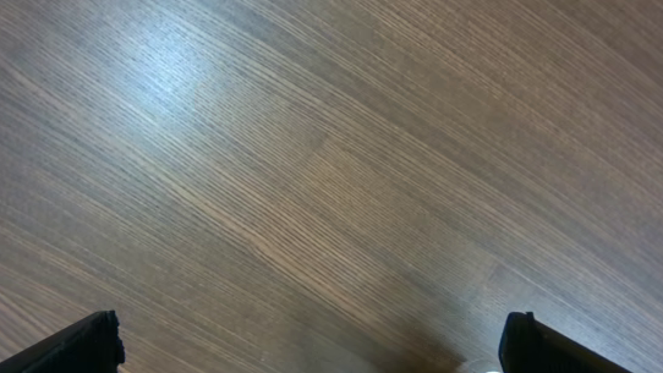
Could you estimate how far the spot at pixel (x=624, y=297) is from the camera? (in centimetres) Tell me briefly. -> 32.5 centimeters or so.
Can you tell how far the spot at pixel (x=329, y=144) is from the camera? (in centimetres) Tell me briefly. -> About 29.0 centimeters.
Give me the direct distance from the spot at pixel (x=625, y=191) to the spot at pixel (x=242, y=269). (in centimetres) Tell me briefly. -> Looks like 30.5 centimeters.
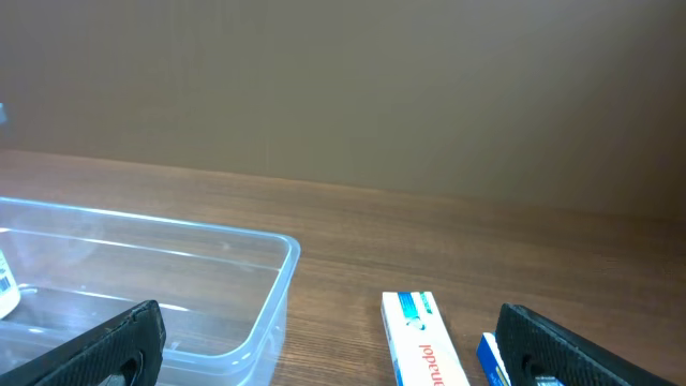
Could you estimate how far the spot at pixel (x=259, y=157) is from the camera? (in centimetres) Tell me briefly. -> 64.0 centimeters or so.
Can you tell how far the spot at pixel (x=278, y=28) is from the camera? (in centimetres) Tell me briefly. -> About 53.8 centimeters.
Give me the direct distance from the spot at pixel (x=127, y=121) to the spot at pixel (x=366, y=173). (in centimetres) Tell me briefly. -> Looks like 45.4 centimeters.
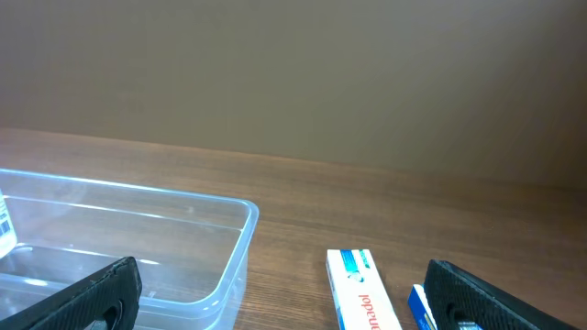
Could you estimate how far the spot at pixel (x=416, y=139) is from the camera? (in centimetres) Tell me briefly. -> 59.2 centimeters or so.
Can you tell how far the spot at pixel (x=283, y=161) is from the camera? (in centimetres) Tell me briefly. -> About 62.4 centimeters.
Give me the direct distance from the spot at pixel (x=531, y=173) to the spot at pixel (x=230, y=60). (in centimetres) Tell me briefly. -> Looks like 63.9 centimeters.
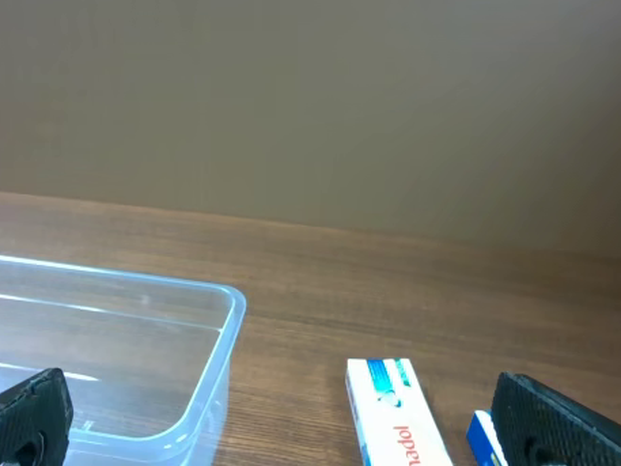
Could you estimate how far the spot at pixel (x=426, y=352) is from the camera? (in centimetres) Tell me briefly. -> 40.9 centimeters or so.
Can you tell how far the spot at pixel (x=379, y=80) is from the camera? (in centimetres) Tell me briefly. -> About 54.6 centimeters.
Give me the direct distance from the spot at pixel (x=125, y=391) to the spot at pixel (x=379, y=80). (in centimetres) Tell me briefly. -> Looks like 44.0 centimeters.
